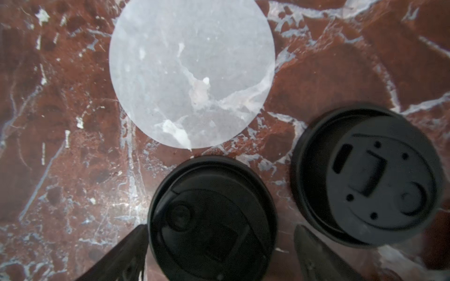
### Is the gripper's aim off the translucent whitish paper disc at pixel (x=192, y=73) by no more than 3 cm? Yes or no?
No.

### Lining up with the black round plastic lid at pixel (x=211, y=214) — what's the left/right and up/down move for the gripper? Use a full sentence.
In the plane at right angles to the fingers, the tool must move to align with the black round plastic lid at pixel (x=211, y=214) by 0.6 cm left and 0.5 cm up.

### Forward distance along the gripper's pointing direction, fingertips to the translucent whitish paper disc at pixel (x=192, y=73)? Use a full sentence.
Depth-wise, along the approach, the translucent whitish paper disc at pixel (x=192, y=73) lies in front of the fingers by 6.2 cm.

### From where this photo was taken, how far away is the black round plastic lid at pixel (x=211, y=214)? Use a full sentence.
The camera is separated from the black round plastic lid at pixel (x=211, y=214) by 10.0 cm.

